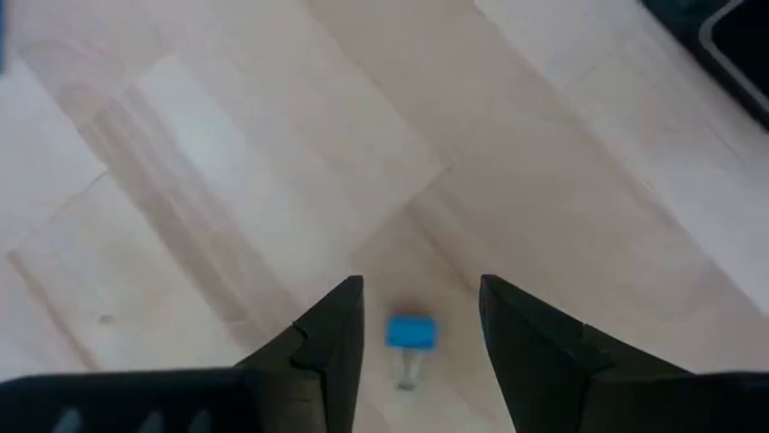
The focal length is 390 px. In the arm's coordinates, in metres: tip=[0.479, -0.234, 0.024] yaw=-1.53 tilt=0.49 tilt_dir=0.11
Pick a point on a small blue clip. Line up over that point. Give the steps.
Small blue clip: at (410, 333)
Where the gripper would land: (420, 286)
Offset right in the image ≈ -0.004 m
Offset up in the image ≈ -0.014 m
Image right, in the arm's axes = (cos(yaw), sin(yaw)) = (cos(-1.53), sin(-1.53)) = (0.041, -0.999)
Image up, in the arm's axes = (-sin(yaw), cos(yaw)) = (0.999, 0.041)
Move = offset right × image right + offset up × image up = -0.004 × (0.041, -0.999) + (-0.014) × (0.999, 0.041) = (-0.014, 0.003) m
Target = tip + move = (0.479, -0.234) + (-0.014, 0.003) = (0.465, -0.231) m
Distance to move = √((-0.014)² + 0.003²) = 0.014 m
Lined up already (within 0.02 m)? 0.014 < 0.02, so yes
